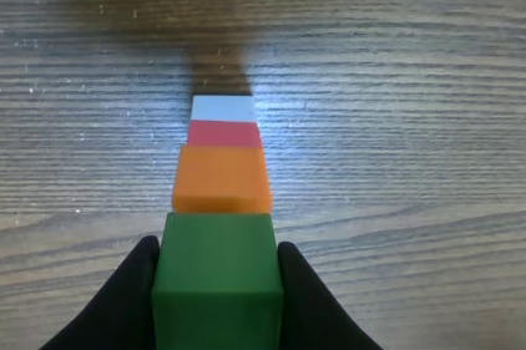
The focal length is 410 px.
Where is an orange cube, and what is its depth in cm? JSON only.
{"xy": [222, 173], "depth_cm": 11.3}
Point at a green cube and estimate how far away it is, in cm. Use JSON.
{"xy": [216, 292], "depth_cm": 7.6}
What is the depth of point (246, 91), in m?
0.175
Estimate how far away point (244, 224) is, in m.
0.091
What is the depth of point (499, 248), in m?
0.217
